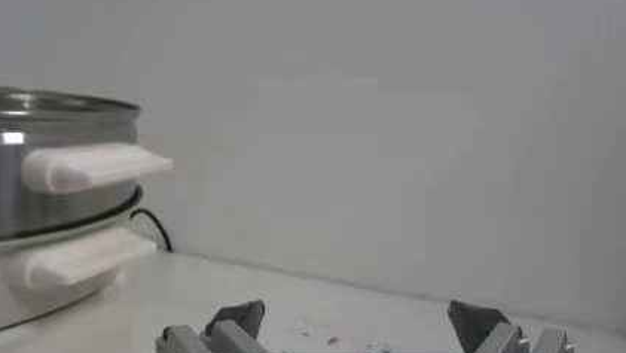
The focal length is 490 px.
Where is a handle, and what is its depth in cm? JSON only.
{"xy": [70, 170], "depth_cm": 28.0}
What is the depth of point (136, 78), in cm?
68.1
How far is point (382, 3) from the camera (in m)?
0.588
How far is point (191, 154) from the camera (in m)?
0.675
